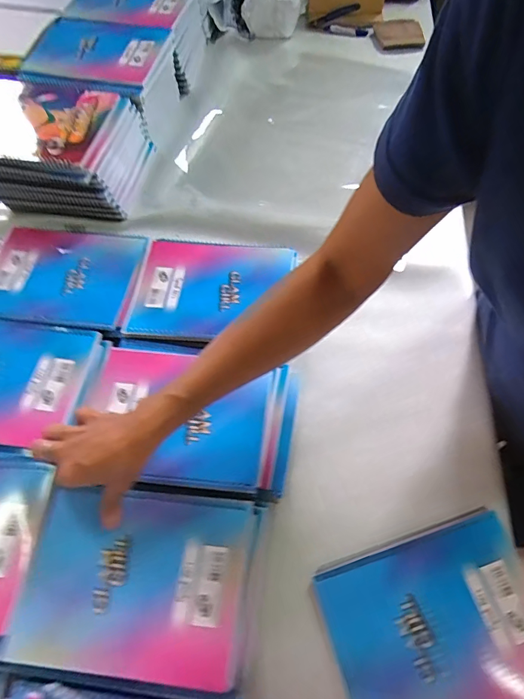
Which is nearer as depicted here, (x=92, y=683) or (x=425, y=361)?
(x=92, y=683)

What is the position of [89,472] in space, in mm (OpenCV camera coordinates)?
(-150, 107, 375)

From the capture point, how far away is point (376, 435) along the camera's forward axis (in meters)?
0.474

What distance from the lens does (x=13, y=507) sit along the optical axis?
43.5cm

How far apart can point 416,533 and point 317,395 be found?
0.584 ft

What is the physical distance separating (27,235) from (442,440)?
617 millimetres

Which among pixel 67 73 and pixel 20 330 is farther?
pixel 67 73

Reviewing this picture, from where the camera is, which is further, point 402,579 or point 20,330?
point 20,330

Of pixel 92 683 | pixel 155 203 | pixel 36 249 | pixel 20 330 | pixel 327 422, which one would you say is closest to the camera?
pixel 92 683

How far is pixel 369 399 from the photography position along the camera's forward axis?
0.494m

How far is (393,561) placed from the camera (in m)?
0.406

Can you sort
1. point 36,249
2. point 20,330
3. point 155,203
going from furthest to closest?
point 155,203 > point 36,249 > point 20,330

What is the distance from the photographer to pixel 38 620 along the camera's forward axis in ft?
1.296

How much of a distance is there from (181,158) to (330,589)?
0.664 meters

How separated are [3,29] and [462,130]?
0.936m

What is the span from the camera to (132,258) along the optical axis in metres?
0.576

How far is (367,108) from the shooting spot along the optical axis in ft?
2.453

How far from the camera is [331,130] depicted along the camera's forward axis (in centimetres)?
72.3

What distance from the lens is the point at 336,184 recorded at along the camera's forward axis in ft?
2.101

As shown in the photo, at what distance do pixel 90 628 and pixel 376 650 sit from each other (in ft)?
0.843

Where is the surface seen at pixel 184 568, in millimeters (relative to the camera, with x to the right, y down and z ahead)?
(-71, 206, 403)

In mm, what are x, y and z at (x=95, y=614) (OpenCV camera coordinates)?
(-148, 237, 391)

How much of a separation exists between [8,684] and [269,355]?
1.195 ft
